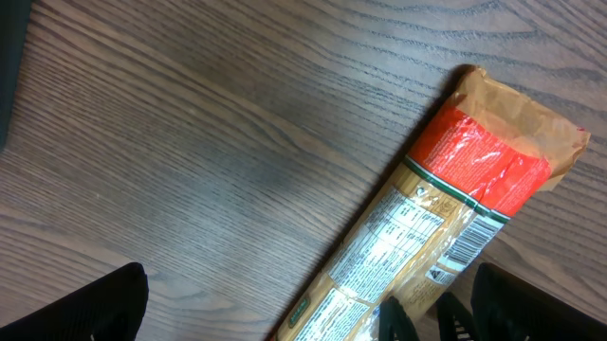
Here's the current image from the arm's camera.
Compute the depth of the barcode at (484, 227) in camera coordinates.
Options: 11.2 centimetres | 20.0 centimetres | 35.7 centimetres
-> 20.0 centimetres
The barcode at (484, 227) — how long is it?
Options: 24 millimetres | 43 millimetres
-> 43 millimetres
